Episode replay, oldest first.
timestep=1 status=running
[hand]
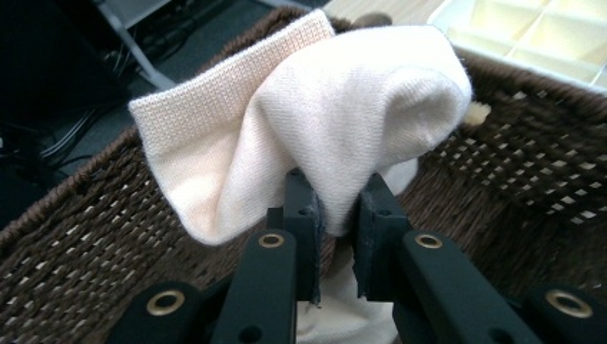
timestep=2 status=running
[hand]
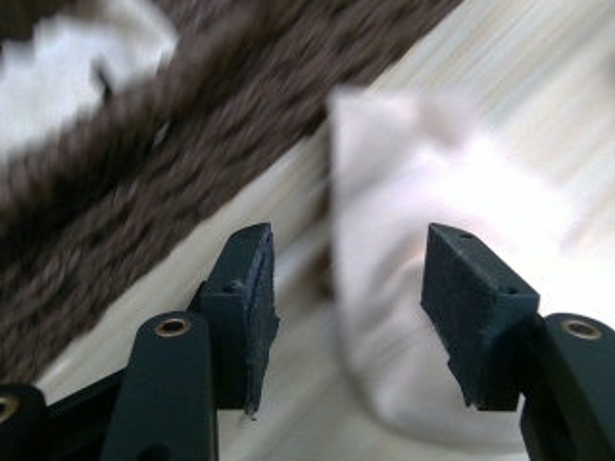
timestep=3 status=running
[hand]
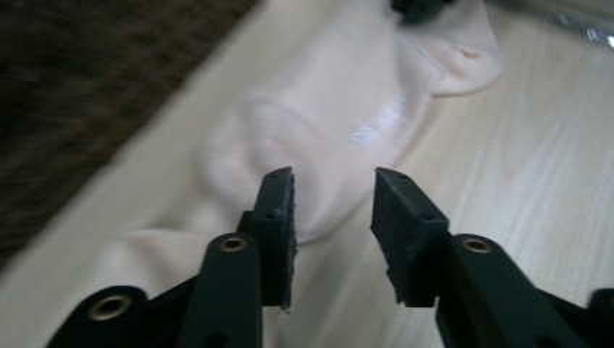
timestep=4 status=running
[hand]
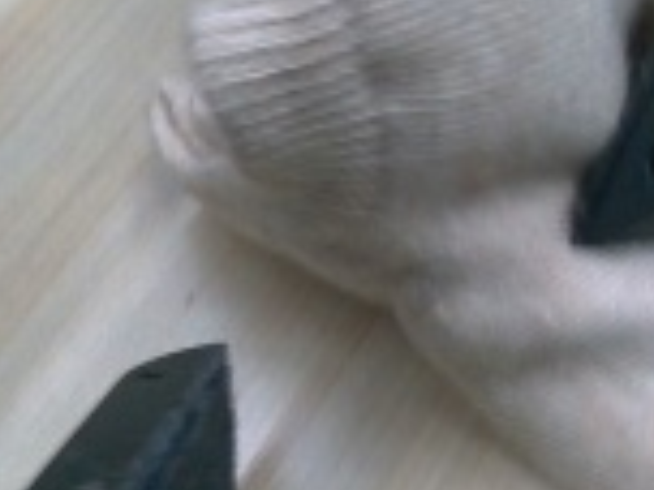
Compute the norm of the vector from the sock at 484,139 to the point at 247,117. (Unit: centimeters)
2.3
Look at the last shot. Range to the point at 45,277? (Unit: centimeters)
12.7
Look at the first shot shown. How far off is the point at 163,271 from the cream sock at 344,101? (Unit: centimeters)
24.8
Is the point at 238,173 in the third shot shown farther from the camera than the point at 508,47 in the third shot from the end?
Nope
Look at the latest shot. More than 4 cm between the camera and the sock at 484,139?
Yep
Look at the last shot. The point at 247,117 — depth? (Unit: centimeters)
9.3
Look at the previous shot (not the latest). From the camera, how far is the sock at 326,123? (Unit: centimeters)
15.8
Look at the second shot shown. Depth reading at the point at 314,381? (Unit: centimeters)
12.2
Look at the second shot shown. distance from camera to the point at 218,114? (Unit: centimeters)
11.9
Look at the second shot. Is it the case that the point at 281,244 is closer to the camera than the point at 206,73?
Nope
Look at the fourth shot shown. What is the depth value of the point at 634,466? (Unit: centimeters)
9.6
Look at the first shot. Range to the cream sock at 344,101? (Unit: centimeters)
8.6
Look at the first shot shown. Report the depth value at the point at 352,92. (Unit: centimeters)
8.5
